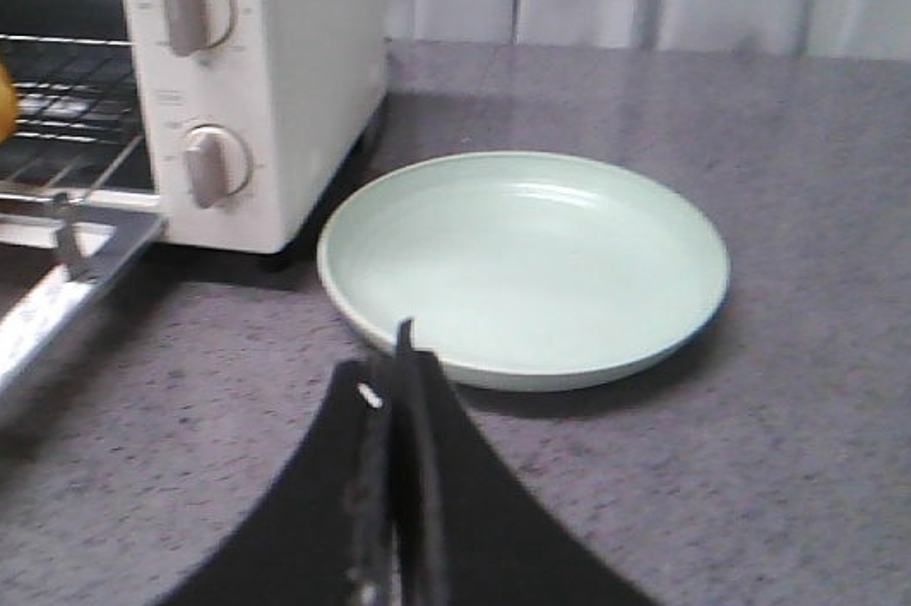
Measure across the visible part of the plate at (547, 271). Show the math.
True size ≈ 19.3 cm
Edge pixels: (319, 270), (728, 270)
Size in the image = 728 - 319 = 409 px
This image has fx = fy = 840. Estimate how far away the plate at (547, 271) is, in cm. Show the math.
Depth = focal length * true size / size in the image = 840 * 19.3 / 409 = 39.6 cm
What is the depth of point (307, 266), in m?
0.46
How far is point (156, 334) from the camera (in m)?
0.41
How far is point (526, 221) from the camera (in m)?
0.47
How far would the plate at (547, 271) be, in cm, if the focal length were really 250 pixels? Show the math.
Depth = focal length * true size / size in the image = 250 * 19.3 / 409 = 11.8 cm
